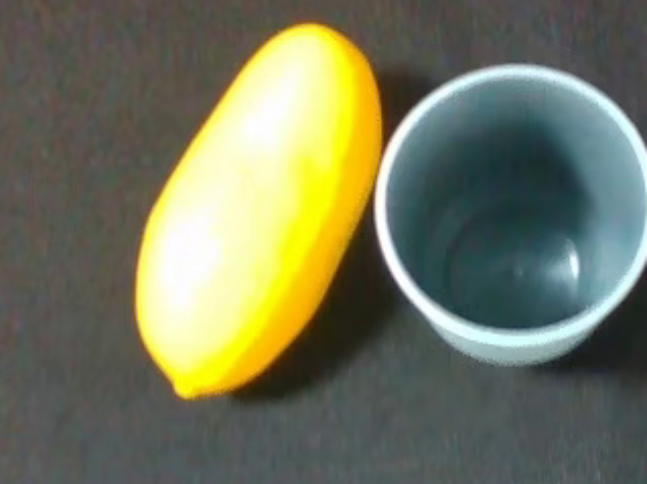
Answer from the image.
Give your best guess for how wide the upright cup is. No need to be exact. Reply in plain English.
7cm or so.

